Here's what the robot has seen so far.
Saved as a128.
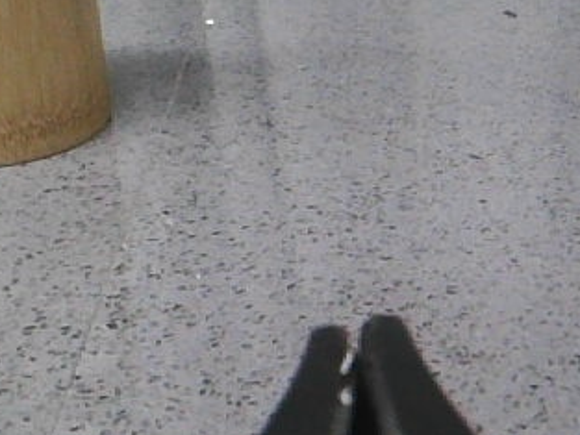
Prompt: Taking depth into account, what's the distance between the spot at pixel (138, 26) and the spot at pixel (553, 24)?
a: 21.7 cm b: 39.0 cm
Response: a

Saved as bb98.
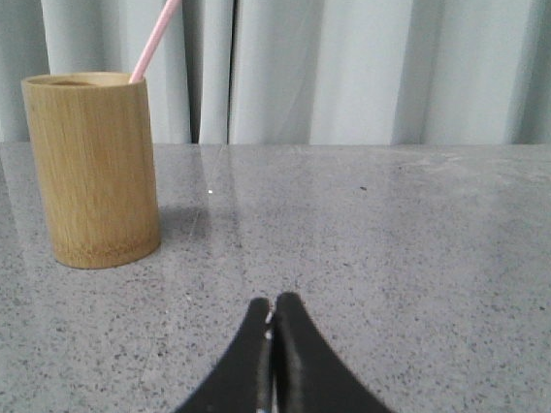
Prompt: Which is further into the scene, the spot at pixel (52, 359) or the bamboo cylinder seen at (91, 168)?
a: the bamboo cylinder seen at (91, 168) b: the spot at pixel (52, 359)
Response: a

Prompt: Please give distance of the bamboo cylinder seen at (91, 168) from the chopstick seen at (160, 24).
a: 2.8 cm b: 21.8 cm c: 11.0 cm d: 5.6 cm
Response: c

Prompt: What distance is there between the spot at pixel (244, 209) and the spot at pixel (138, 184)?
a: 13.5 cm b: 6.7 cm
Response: a

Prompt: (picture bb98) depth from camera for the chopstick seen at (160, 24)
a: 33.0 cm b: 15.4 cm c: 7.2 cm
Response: a

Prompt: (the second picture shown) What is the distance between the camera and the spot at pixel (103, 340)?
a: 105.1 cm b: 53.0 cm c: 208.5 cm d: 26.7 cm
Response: d

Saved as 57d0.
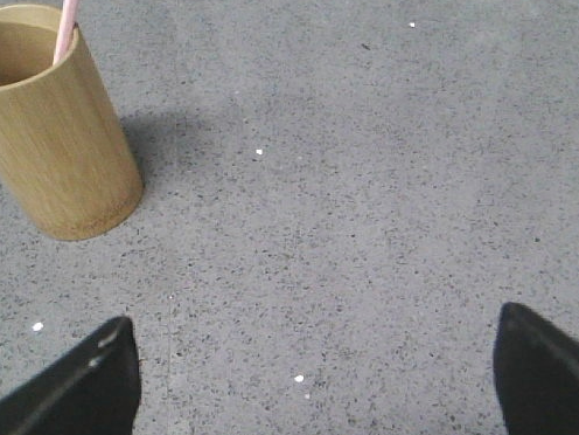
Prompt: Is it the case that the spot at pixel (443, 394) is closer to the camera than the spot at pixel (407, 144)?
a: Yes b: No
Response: a

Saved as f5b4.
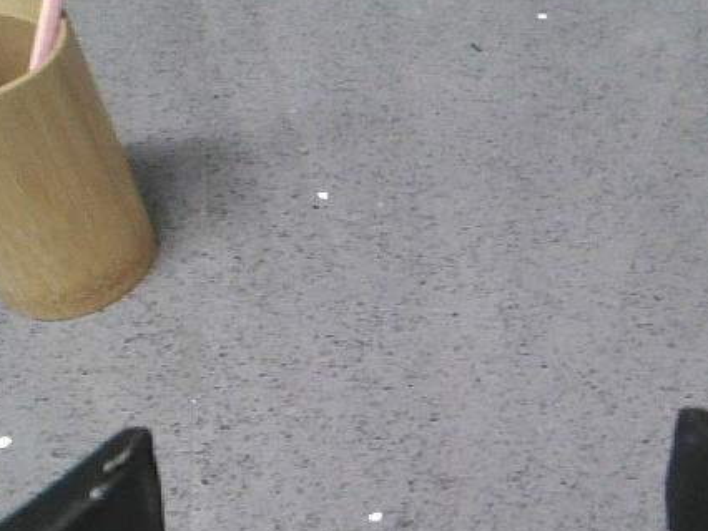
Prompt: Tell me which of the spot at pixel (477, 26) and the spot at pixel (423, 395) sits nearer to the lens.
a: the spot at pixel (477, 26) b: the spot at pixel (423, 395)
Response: b

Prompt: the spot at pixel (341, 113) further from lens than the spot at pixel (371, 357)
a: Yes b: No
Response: a

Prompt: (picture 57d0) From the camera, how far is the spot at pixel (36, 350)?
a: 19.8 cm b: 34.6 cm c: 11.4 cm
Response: b

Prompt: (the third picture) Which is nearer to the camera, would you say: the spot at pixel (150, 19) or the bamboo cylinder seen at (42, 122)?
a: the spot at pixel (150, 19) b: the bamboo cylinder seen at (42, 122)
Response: b

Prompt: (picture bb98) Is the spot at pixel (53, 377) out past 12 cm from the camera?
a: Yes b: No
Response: a

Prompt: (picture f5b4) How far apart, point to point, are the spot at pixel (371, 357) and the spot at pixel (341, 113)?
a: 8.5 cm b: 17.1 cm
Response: b

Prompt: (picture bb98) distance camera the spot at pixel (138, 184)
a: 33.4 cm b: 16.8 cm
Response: a

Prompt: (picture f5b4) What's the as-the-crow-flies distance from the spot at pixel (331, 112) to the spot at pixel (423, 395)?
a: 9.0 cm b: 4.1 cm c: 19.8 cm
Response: c

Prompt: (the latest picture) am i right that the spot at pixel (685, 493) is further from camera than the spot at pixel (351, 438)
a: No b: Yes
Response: a

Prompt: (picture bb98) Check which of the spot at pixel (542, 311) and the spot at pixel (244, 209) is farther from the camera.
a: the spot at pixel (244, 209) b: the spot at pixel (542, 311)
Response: a

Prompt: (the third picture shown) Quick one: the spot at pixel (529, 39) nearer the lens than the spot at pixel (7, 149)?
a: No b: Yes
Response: a

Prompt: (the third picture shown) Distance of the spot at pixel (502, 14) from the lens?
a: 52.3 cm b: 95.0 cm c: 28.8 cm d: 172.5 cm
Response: a

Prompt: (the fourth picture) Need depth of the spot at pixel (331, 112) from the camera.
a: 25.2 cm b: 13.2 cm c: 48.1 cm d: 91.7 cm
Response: c

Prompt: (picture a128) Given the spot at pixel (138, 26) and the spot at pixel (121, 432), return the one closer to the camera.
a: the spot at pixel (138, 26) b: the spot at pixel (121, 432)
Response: b

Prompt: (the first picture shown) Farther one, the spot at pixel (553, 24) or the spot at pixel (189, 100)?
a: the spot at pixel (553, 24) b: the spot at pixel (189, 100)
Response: a

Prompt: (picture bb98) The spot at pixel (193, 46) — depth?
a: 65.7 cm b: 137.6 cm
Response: a

